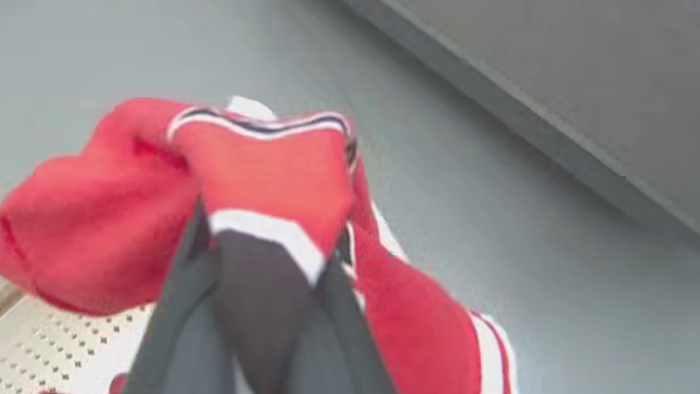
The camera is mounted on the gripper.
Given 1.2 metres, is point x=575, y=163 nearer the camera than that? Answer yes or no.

yes

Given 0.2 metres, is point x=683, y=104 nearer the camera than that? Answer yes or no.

no

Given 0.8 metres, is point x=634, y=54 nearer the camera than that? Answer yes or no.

yes

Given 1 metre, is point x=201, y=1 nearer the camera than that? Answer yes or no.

yes

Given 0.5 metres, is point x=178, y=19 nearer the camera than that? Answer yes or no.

no

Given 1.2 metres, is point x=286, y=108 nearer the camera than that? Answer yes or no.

yes

